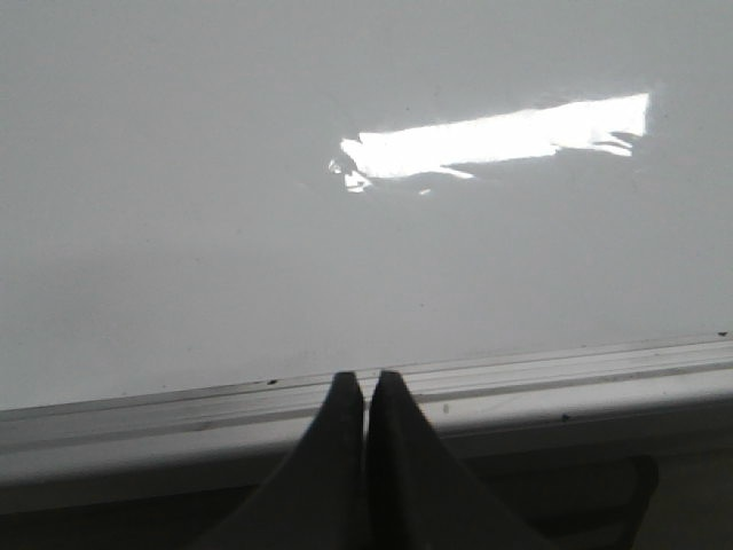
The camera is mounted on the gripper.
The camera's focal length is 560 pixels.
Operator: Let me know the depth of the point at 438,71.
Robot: about 8.7 inches
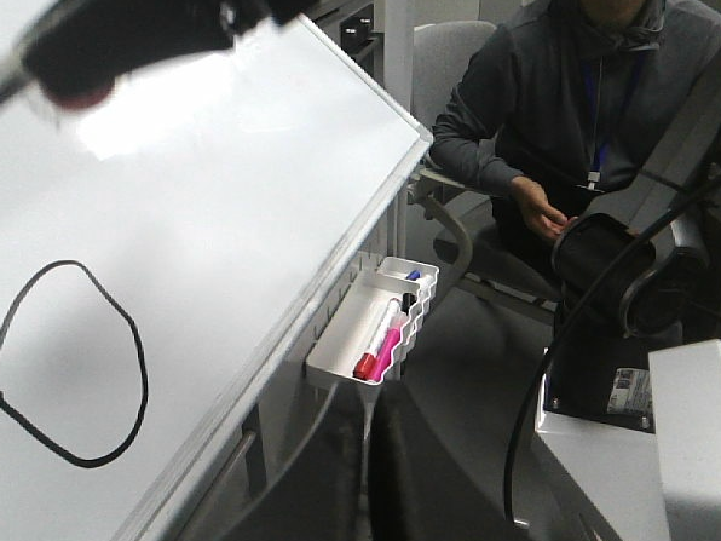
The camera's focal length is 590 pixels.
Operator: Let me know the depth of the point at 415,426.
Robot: about 3.7 inches
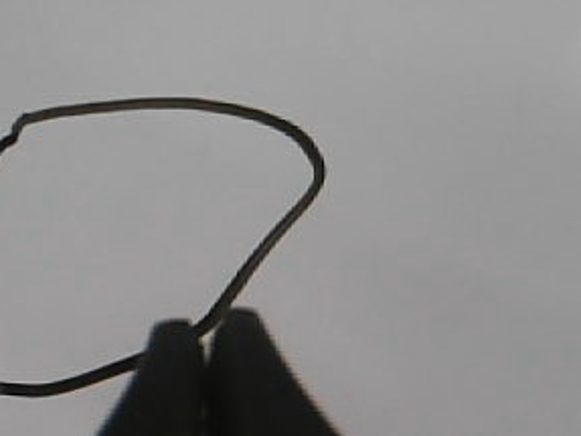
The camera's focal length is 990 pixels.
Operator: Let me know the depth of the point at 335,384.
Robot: about 9.7 inches
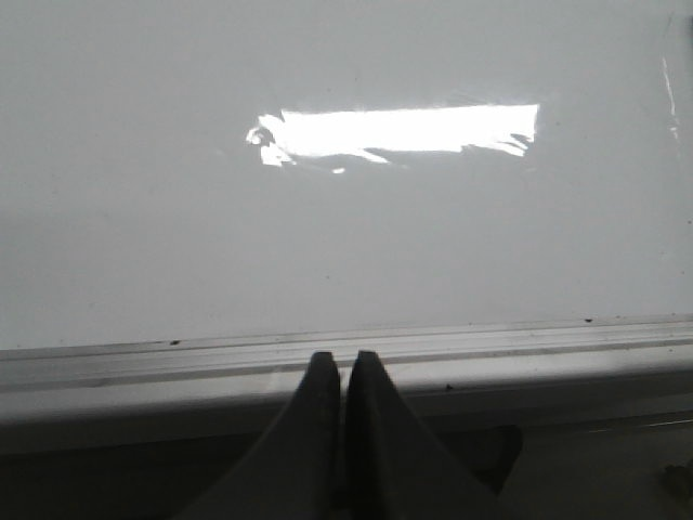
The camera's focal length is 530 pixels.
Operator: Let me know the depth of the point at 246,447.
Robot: about 6.0 inches
